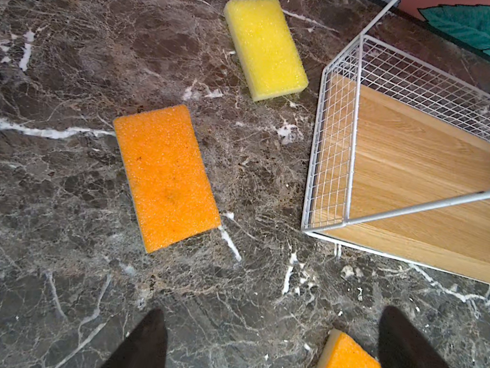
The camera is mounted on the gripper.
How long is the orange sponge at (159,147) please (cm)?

11.5 cm

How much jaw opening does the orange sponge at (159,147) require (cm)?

6.6 cm

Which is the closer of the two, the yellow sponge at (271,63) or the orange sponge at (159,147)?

The orange sponge

